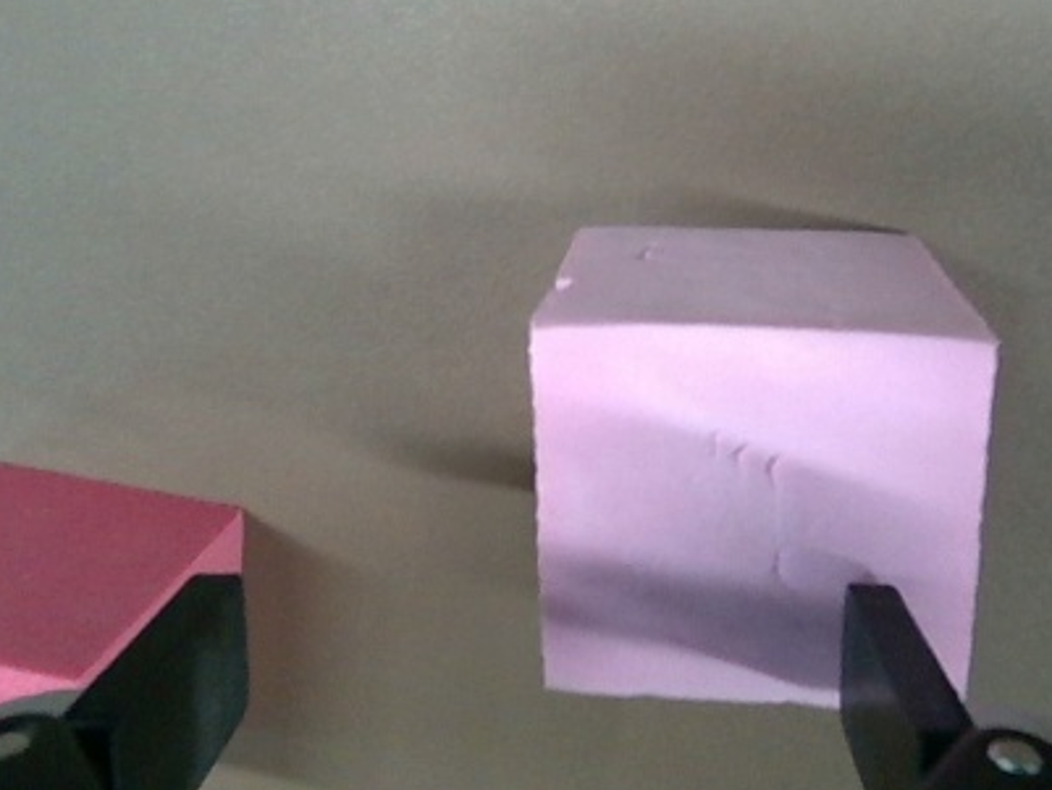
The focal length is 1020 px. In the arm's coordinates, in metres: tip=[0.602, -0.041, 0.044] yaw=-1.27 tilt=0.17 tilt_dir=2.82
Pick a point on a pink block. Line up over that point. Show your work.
Pink block: at (767, 397)
Going straight down, the gripper lands at: (545, 634)
Offset right in the image ≈ 0.034 m
Offset up in the image ≈ 0.045 m
Image right, in the arm's axes = (cos(yaw), sin(yaw)) = (cos(-1.27), sin(-1.27)) = (0.296, -0.955)
Image up, in the arm's axes = (-sin(yaw), cos(yaw)) = (0.955, 0.296)
Move = offset right × image right + offset up × image up = 0.034 × (0.296, -0.955) + 0.045 × (0.955, 0.296) = (0.053, -0.019) m
Goal = tip + move = (0.602, -0.041) + (0.053, -0.019) = (0.655, -0.060) m
Length of the move = √(0.053² + (-0.019)²) = 0.056 m
Lined up before the move (within 0.02 m)? 0.056 ≥ 0.02, so no
